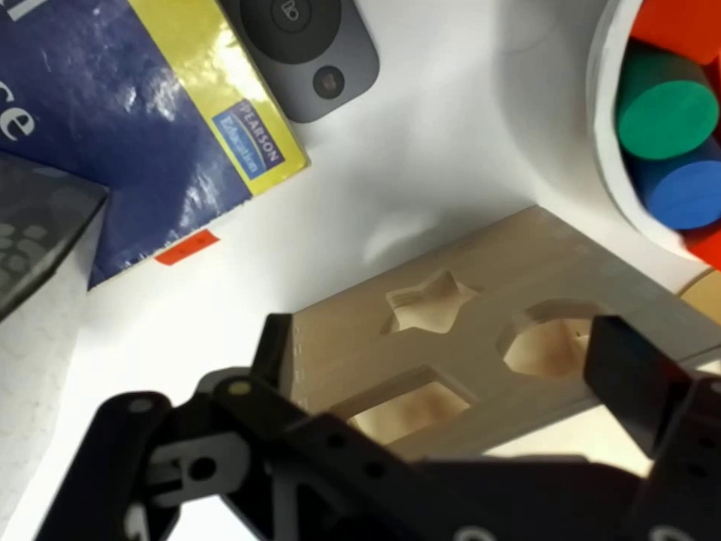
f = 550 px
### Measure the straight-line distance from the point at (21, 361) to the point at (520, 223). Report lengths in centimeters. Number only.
21.2

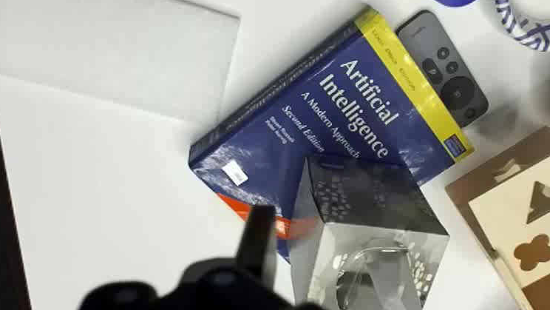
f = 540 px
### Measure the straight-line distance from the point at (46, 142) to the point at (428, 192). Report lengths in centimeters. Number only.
42.9

